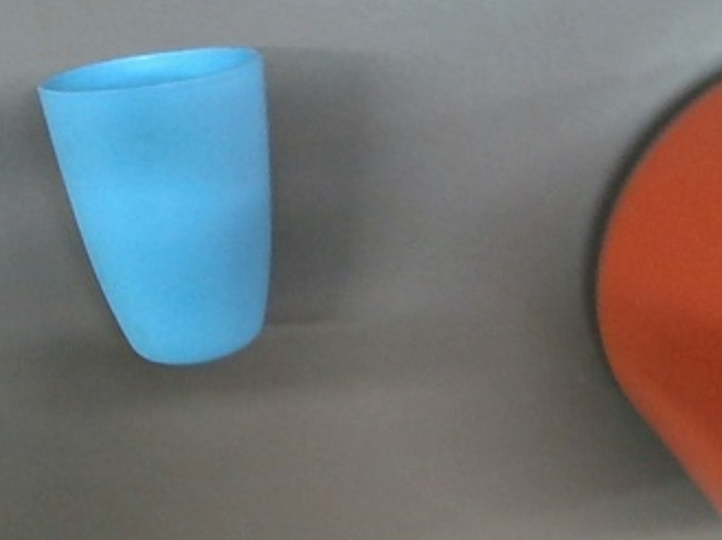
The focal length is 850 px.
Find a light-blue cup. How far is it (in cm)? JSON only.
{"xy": [159, 137], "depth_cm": 27.0}
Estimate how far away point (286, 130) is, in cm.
33.6
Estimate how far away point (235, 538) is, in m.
0.399
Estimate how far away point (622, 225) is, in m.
0.319
